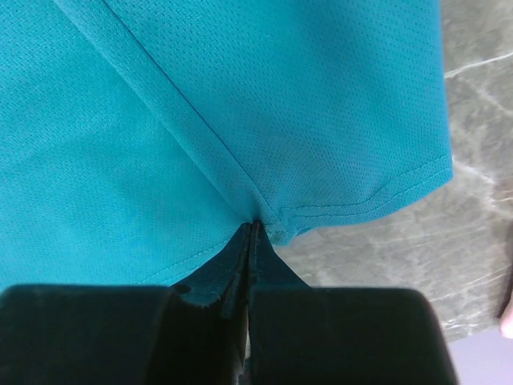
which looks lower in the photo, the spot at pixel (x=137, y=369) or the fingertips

In the photo, the spot at pixel (x=137, y=369) appears lower than the fingertips.

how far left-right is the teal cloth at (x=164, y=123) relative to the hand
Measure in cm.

Should be 2.8 cm to the left.

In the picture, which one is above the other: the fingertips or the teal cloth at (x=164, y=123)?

In the picture, the teal cloth at (x=164, y=123) is above the fingertips.

